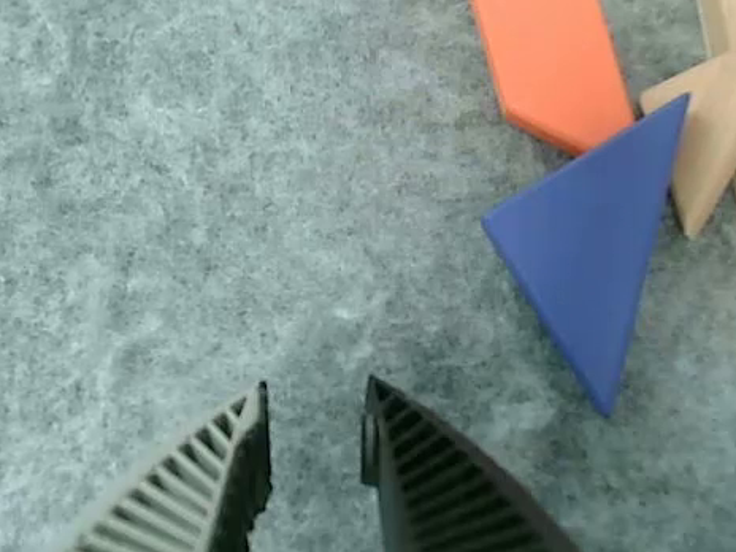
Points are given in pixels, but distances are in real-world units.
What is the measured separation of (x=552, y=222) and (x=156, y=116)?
9.3 centimetres

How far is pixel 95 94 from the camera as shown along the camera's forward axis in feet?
0.555

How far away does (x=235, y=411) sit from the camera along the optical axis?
121mm

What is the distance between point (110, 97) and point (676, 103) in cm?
12.4

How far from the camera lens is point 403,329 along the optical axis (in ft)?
0.505

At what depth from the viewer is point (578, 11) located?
159mm

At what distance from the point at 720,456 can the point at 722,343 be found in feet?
0.076

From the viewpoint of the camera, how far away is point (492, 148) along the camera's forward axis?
0.164 m

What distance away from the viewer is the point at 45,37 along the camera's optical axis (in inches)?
6.79

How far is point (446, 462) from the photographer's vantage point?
0.105 m

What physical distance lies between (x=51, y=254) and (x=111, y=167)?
0.079ft

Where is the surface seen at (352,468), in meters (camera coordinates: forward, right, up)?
(0.146, -0.003, -0.040)

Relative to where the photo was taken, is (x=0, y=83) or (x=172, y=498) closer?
(x=172, y=498)

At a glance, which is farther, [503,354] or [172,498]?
[503,354]

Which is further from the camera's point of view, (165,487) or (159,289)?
(159,289)

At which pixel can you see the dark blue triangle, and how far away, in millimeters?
[600,249], 145 millimeters

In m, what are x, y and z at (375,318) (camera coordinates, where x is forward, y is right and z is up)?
(0.155, 0.002, -0.009)

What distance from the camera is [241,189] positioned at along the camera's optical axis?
16.3 centimetres
